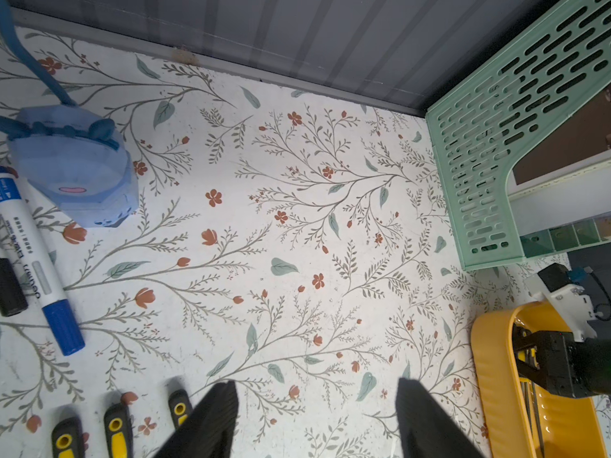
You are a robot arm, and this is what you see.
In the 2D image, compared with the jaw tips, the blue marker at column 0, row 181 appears higher.
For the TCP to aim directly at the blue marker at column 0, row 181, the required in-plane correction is 9.0 inches left and 1.3 inches up.
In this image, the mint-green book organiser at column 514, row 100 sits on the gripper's right.
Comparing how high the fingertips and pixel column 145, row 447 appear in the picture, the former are higher.
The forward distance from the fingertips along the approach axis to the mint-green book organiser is 12.5 inches.
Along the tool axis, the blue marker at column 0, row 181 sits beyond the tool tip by 5.3 inches.
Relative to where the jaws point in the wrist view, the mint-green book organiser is 3.0 inches up.
